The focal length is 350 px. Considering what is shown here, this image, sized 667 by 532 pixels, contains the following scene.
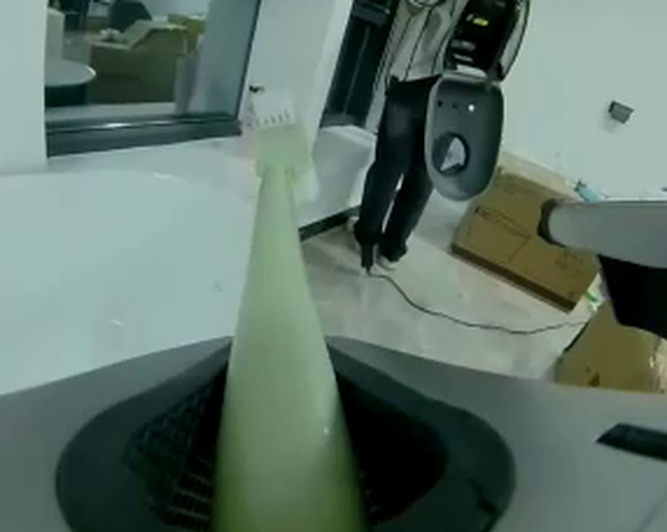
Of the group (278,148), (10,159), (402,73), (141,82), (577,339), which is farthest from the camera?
(577,339)

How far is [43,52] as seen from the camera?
45.2cm

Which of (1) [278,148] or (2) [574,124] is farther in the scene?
(2) [574,124]

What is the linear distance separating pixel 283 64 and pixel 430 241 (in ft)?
4.203

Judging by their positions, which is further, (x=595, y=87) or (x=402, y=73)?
(x=595, y=87)

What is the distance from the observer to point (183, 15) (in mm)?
898

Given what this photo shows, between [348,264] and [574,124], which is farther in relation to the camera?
[574,124]

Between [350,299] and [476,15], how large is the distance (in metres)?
1.144

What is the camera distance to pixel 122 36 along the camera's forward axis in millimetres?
800

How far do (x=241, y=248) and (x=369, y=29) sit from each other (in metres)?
1.513

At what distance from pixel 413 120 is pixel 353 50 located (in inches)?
29.06

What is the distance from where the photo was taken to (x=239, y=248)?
761 millimetres

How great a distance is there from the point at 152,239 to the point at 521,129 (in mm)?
2915

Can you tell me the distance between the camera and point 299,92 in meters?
1.095

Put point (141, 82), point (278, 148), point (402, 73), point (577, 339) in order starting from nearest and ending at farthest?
point (278, 148), point (141, 82), point (402, 73), point (577, 339)

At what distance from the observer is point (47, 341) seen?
0.698 meters

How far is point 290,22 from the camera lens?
0.995m

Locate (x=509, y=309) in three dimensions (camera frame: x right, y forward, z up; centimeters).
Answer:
(84.1, 170.0, -23.5)

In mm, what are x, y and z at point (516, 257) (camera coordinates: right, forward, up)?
(952, 1809, 6)

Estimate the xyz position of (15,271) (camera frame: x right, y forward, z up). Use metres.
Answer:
(-0.673, 0.602, -0.060)

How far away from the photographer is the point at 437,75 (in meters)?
1.100

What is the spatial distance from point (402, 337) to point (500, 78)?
101.4cm

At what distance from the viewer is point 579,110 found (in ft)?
7.777
